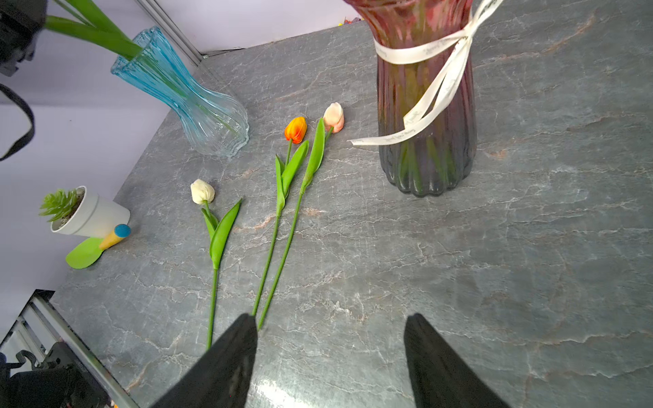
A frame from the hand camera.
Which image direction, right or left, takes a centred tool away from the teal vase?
right
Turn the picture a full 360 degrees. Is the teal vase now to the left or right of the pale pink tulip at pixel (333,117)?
left
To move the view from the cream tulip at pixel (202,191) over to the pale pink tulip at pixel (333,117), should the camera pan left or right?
right
